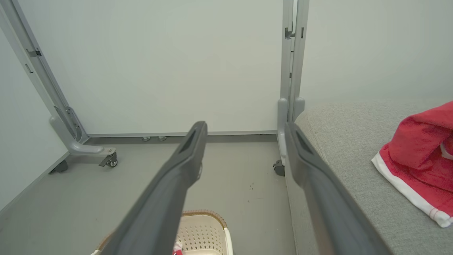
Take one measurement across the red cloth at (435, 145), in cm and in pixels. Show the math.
True span ≈ 12.4 cm
Opposite edges: (435, 107), (435, 207)
Span in pixels = 207 - 107 = 100 px
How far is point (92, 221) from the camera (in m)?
0.640
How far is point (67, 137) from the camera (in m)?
0.814
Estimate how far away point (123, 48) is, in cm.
73.1
